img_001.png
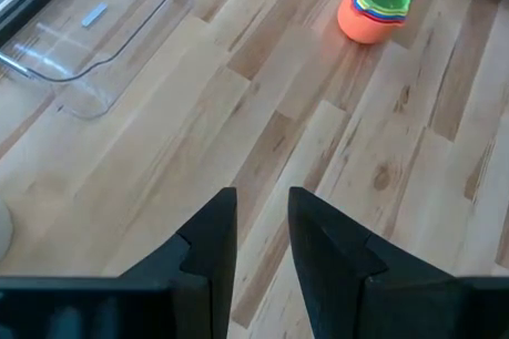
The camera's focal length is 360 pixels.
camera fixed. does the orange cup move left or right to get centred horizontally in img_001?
Left.

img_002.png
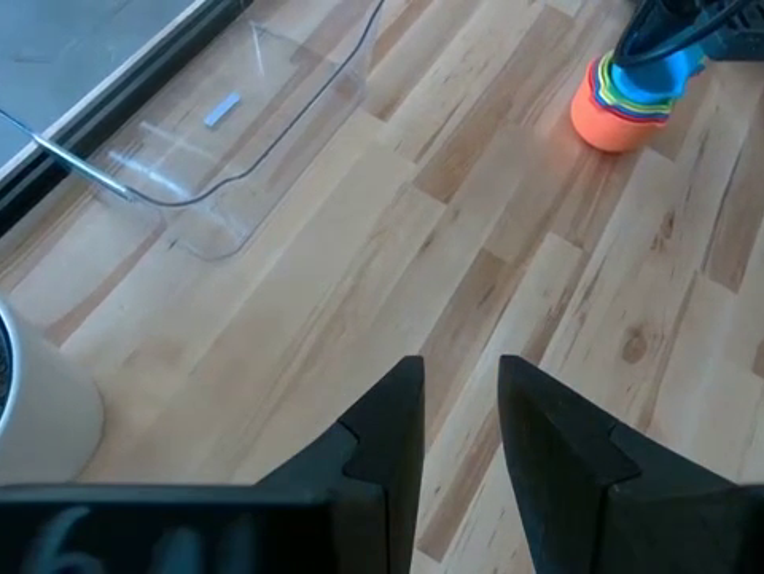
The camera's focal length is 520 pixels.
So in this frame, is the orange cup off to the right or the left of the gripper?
Right.

